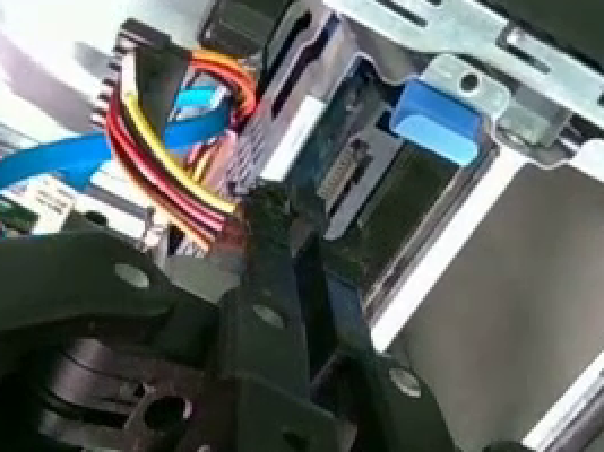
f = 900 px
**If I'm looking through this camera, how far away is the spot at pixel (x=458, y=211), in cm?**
approx. 19 cm

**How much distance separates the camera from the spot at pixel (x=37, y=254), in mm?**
approx. 104 mm

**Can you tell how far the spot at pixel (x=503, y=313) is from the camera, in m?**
approx. 0.27 m

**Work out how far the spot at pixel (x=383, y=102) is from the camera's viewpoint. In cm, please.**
approx. 18 cm

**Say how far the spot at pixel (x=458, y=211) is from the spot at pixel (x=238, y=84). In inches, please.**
approx. 3 in

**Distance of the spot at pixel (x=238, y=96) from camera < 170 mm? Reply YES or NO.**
NO

